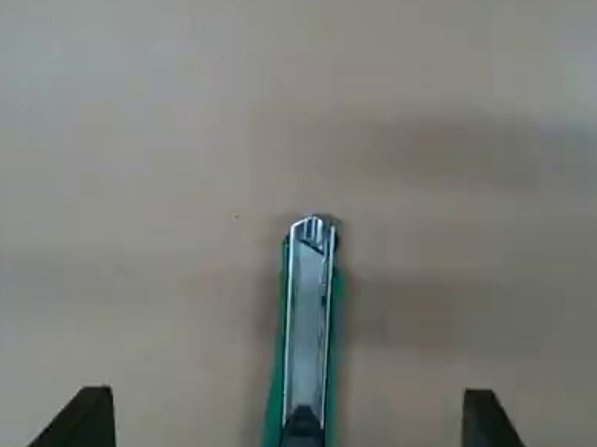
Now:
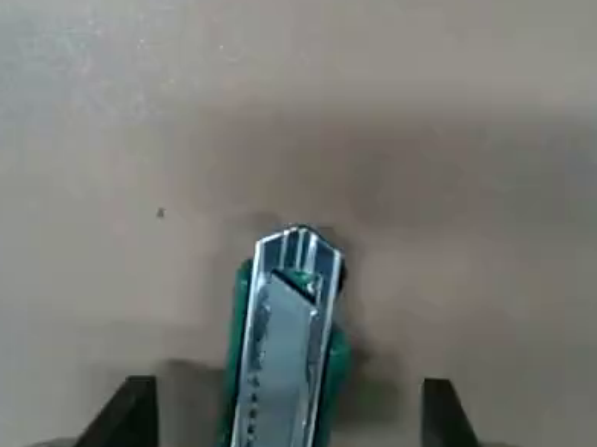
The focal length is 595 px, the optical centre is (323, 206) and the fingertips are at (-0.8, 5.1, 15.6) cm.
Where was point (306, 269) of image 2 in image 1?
[317, 237]
